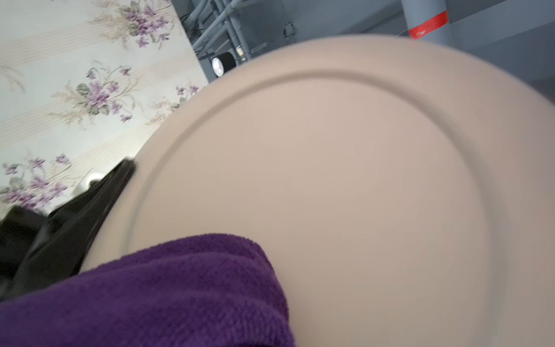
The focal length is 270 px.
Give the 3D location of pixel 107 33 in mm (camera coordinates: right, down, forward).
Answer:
(-366, -280, 587)

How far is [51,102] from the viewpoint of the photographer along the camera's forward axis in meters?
0.519

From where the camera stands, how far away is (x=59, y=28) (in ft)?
1.751

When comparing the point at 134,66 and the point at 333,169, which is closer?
the point at 333,169

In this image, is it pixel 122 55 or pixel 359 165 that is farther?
pixel 122 55

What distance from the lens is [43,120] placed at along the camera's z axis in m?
0.510

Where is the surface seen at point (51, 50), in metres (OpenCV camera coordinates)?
(-0.438, -0.222, 0.522)

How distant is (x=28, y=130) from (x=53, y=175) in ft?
0.279

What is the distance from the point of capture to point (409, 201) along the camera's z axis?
9.4cm

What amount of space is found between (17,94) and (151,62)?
0.856 feet

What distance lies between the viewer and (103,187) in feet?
0.574

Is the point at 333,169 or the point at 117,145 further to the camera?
the point at 117,145

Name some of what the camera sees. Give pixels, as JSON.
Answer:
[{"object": "purple cloth", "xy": [136, 326]}]

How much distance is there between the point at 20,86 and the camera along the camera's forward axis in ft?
1.610

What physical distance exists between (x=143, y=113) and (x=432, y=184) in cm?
65.8

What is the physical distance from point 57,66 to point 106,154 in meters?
0.177

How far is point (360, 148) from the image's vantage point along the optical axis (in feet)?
0.357

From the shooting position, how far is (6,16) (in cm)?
48.3
